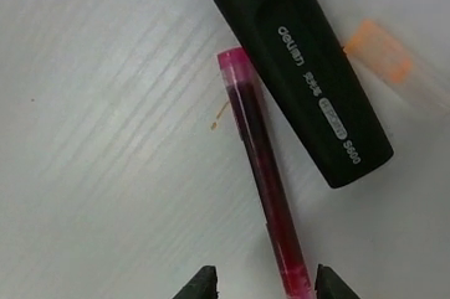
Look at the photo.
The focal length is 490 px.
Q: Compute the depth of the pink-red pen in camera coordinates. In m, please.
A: About 0.159 meters
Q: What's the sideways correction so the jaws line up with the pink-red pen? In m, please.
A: Left by 0.007 meters
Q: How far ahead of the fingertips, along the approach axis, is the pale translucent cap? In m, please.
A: About 0.054 meters
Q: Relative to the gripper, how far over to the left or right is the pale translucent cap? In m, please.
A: Right by 0.051 meters
